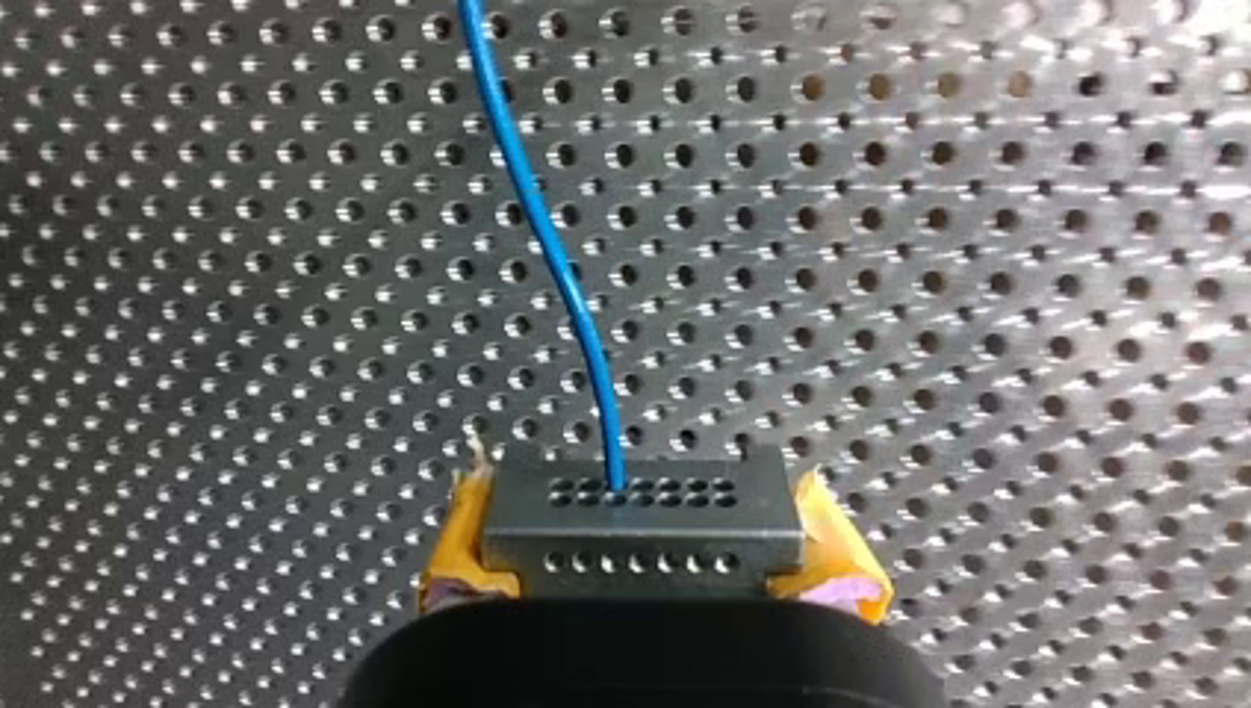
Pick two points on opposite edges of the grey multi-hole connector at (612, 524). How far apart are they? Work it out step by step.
Real size ≈ 4.3 cm
Edges: (485, 526), (797, 522)
Size in the image = √((797 - 485)² + (526 - 522)²) = 312 px
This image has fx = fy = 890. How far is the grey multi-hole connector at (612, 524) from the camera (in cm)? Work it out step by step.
Depth = focal length · real size / size in the image = 890 · 4.3 / 312 = 12.3 cm
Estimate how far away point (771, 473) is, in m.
0.13
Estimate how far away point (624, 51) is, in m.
0.28
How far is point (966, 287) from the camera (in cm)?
28.4
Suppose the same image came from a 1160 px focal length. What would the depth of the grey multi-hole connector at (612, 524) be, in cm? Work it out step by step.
Depth = focal length · real size / size in the image = 1160 · 4.3 / 312 = 16.0 cm
